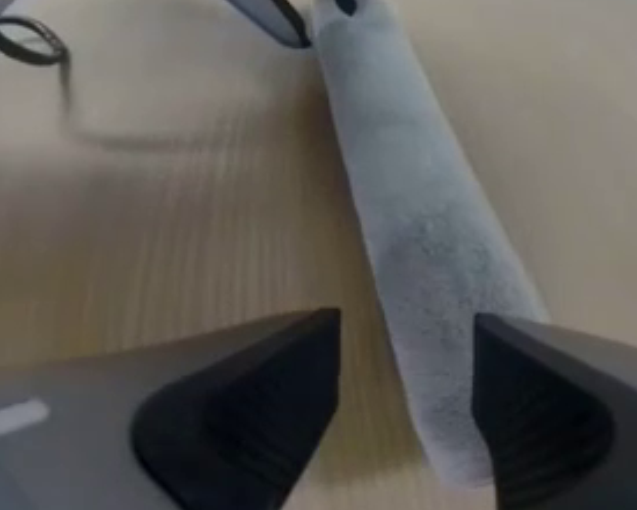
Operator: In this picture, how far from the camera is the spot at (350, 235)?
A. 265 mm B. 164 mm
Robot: B
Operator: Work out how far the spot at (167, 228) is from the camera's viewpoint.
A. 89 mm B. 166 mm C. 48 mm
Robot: B
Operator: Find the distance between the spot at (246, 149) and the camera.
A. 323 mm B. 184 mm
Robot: B
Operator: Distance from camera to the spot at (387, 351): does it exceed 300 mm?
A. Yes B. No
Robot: B
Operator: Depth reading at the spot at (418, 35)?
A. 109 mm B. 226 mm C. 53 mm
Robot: B
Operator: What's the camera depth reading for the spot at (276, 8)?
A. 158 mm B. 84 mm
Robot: A
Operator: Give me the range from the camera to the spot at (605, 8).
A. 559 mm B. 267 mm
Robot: B
